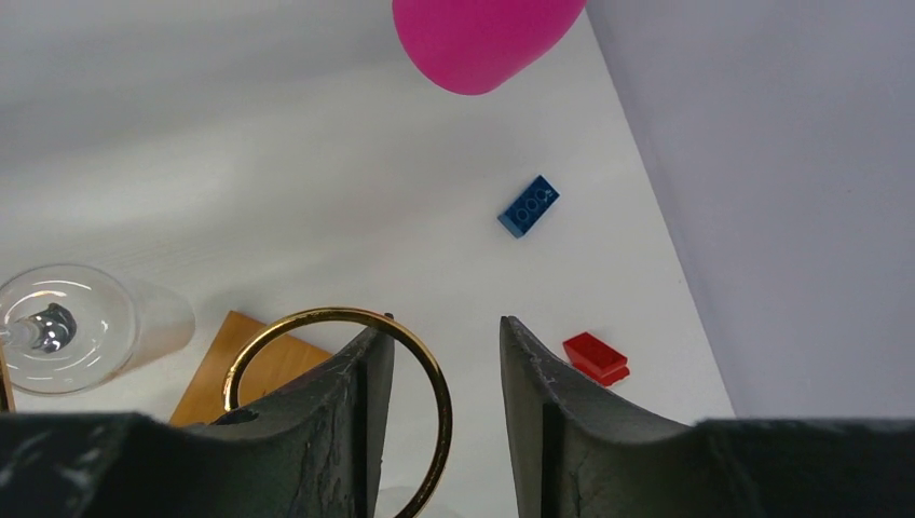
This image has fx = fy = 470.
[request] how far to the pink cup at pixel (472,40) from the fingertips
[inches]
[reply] The pink cup at pixel (472,40) is located 5.8 in from the end effector's fingertips.
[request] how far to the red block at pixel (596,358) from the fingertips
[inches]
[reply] The red block at pixel (596,358) is located 14.0 in from the end effector's fingertips.
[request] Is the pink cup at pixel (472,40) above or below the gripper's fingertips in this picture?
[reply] In the picture, the pink cup at pixel (472,40) is above the gripper's fingertips.
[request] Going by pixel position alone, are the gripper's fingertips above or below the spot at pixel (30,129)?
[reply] In the photo, the gripper's fingertips are below the spot at pixel (30,129).
